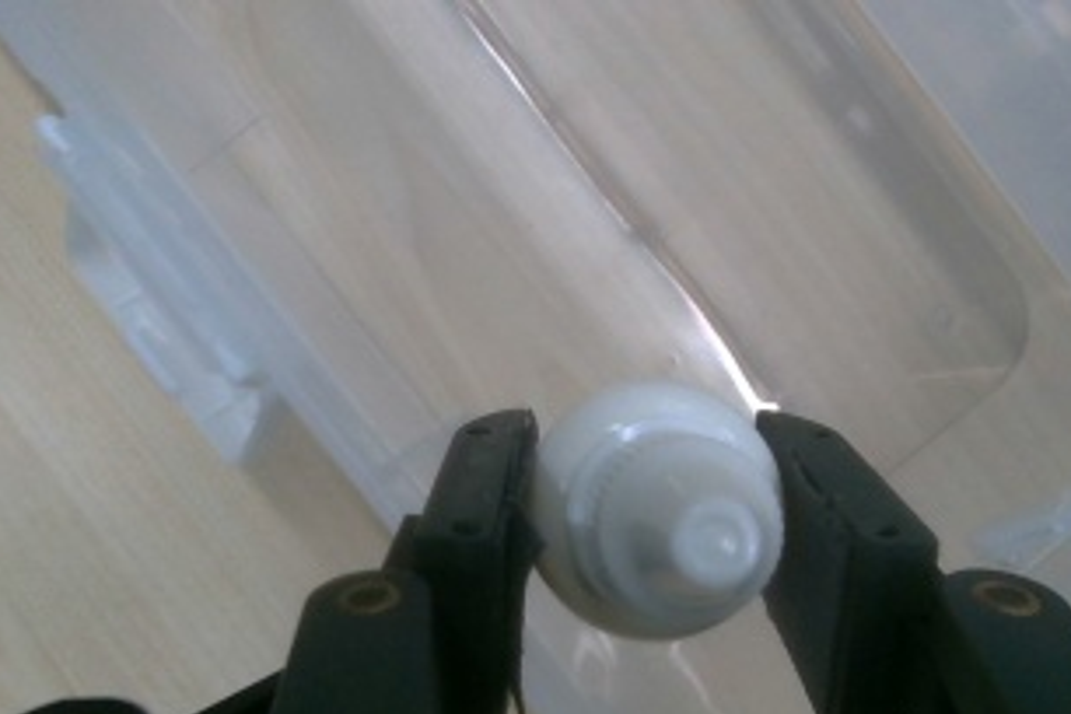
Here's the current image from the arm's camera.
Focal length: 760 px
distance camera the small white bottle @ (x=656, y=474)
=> About 8.2 centimetres
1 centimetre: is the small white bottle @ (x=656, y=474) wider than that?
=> Yes
